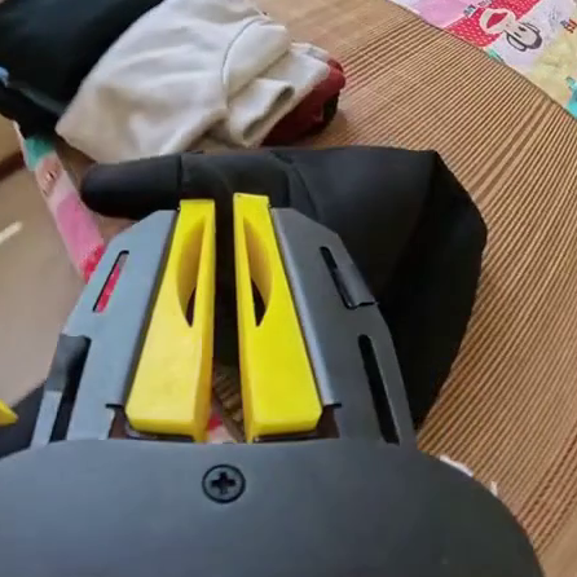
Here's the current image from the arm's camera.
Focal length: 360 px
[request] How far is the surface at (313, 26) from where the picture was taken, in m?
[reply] 0.637
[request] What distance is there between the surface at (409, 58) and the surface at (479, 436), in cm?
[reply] 66.4
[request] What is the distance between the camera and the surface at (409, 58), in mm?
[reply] 615
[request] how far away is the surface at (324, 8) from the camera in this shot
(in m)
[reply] 0.669
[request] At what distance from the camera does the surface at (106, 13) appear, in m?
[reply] 0.319
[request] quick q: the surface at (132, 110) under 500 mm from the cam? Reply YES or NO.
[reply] YES.
